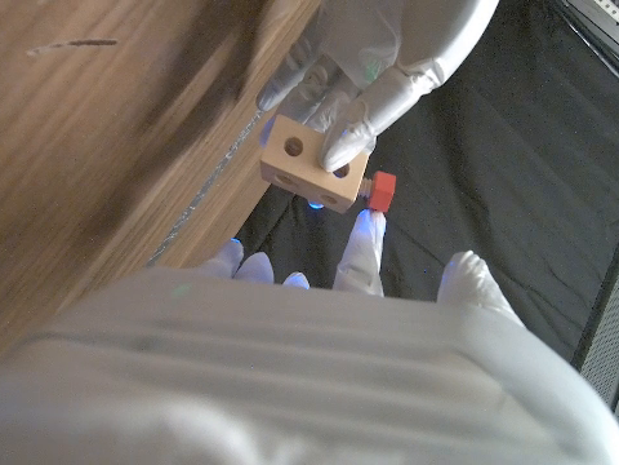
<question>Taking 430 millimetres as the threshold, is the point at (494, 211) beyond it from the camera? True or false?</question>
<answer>true</answer>
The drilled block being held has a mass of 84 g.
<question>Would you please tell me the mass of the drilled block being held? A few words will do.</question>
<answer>It is 84 g.</answer>
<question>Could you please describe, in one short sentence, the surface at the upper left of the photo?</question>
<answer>It is a brown wooden surface with visible grain.</answer>
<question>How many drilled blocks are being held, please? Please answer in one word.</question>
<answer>One</answer>
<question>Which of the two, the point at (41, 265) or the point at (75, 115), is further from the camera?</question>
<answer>the point at (41, 265)</answer>
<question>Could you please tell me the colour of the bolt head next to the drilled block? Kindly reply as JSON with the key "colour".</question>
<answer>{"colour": "red"}</answer>
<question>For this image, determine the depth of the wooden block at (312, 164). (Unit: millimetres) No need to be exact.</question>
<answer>around 177 millimetres</answer>
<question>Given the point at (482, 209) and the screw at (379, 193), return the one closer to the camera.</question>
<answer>the screw at (379, 193)</answer>
